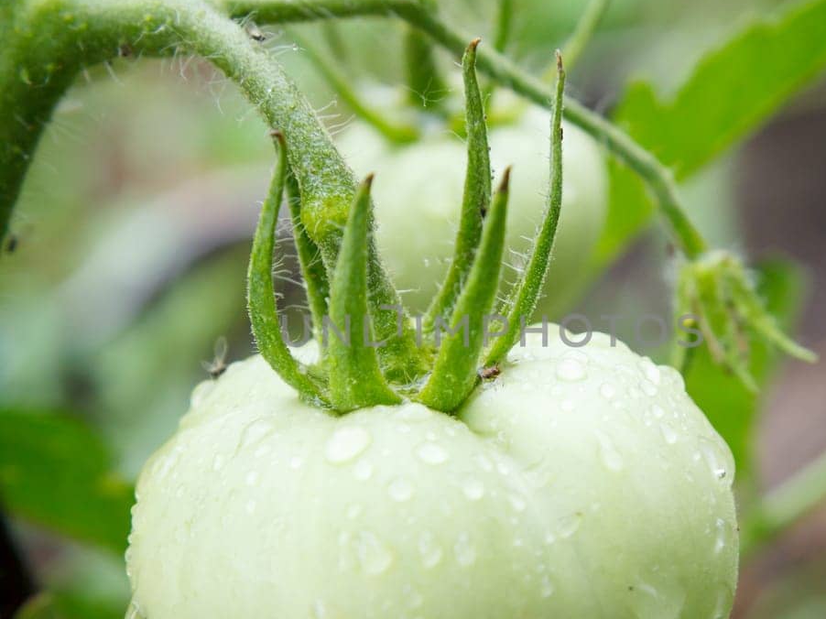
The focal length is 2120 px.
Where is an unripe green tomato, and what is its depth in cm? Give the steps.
Pixel: (434, 571)
Edge pixels: (131, 611), (733, 527)
Span in the image = sqrt((733 - 131)^2 + (611 - 527)^2) = 608 px
Actual span: about 6.5 cm
Distance = focal length * actual span / span in the image = 2120 * 6.5 / 608 = 22.7 cm
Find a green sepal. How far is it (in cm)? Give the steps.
Pixel: (542, 240)
Edge pixels: (493, 366), (559, 55)
Span in the image = sqrt((559 - 493)^2 + (366 - 55)^2) = 318 px
Actual span: about 3.5 cm
Distance = focal length * actual span / span in the image = 2120 * 3.5 / 318 = 23.3 cm
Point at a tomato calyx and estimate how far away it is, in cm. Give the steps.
Pixel: (362, 308)
Edge pixels: (277, 372), (561, 176)
Span in the image = sqrt((561 - 277)^2 + (372 - 176)^2) = 345 px
Actual span: about 3.8 cm
Distance = focal length * actual span / span in the image = 2120 * 3.8 / 345 = 23.4 cm
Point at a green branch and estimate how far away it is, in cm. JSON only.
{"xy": [490, 67], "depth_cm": 27.6}
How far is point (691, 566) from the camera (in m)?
0.23
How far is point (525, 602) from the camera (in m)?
0.22
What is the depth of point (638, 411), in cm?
23.5
